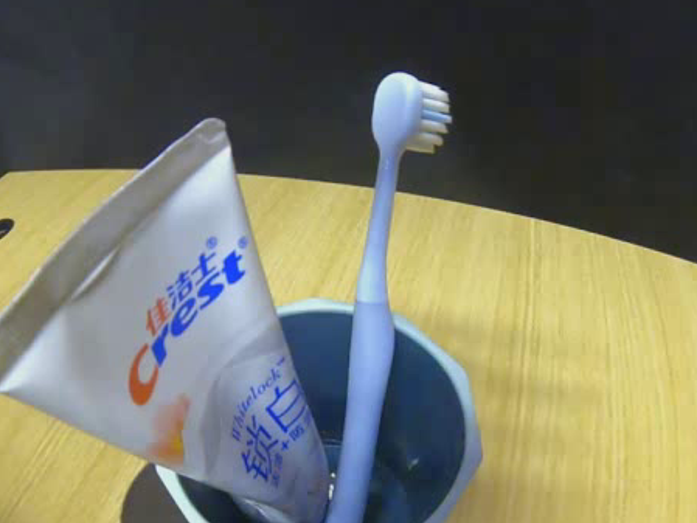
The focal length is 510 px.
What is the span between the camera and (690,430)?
20.3cm

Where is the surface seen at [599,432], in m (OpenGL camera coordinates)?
(0.125, -0.086, -0.206)

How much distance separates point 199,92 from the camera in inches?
16.32

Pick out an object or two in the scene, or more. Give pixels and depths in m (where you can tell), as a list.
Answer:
- white toothbrush [374, 322]: 0.122 m
- silver toothpaste tube [160, 329]
- pale blue faceted cup [401, 430]
- light wooden desk [634, 430]: 0.206 m

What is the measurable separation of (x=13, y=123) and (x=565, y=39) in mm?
595

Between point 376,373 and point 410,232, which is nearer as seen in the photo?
point 376,373

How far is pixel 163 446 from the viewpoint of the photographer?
67 millimetres

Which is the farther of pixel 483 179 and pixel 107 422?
pixel 483 179

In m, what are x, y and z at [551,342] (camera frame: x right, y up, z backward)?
(0.112, -0.045, -0.252)

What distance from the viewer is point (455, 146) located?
381mm

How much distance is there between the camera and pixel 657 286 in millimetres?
297

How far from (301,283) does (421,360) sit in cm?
18.3

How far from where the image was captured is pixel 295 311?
13.3 centimetres

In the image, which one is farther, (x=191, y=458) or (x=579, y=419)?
(x=579, y=419)

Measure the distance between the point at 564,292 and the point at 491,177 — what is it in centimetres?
14.2

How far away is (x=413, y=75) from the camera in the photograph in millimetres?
344

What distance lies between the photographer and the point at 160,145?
47.7 centimetres

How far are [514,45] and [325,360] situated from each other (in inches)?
11.17
